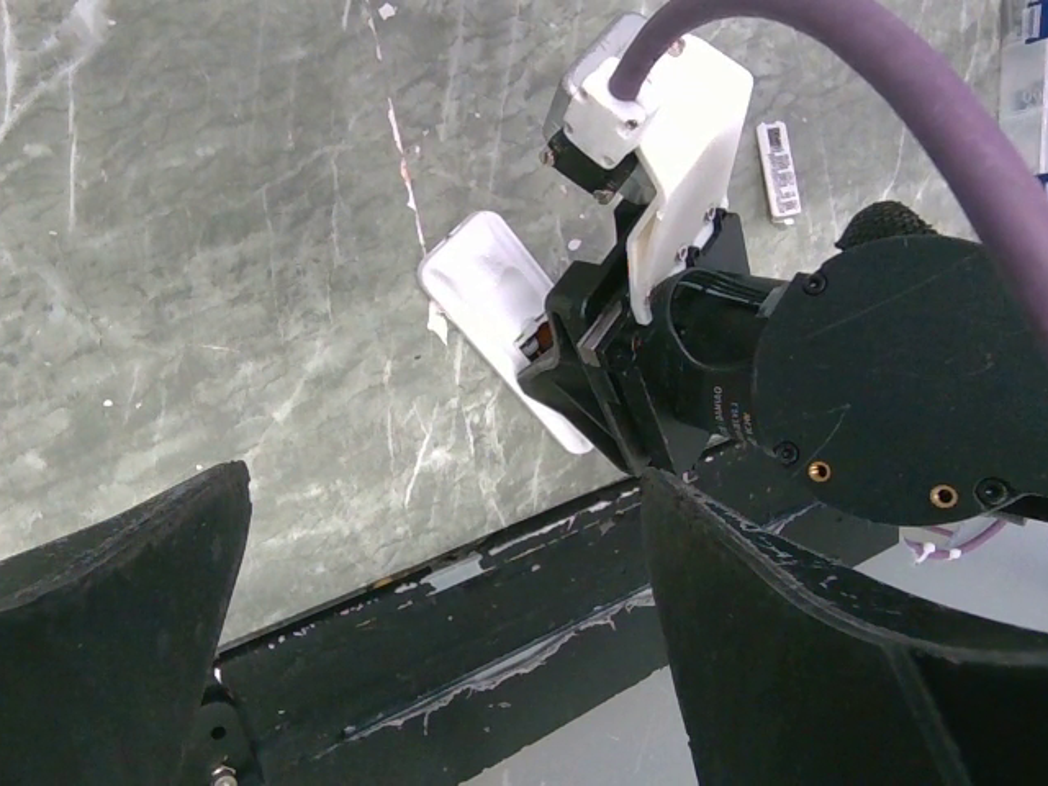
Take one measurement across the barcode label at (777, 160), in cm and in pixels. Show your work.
True span ≈ 5.9 cm
Opposite edges: (771, 124), (788, 222)
Apparent span = sqrt((788 - 771)^2 + (222 - 124)^2) = 99 px
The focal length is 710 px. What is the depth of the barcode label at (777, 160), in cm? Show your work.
Depth = focal length * true span / apparent span = 710 * 5.9 / 99 = 42.3 cm
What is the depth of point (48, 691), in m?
0.08
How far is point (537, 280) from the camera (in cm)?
34.5
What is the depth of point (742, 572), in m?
0.09
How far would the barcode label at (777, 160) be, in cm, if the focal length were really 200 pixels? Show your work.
Depth = focal length * true span / apparent span = 200 * 5.9 / 99 = 11.9 cm
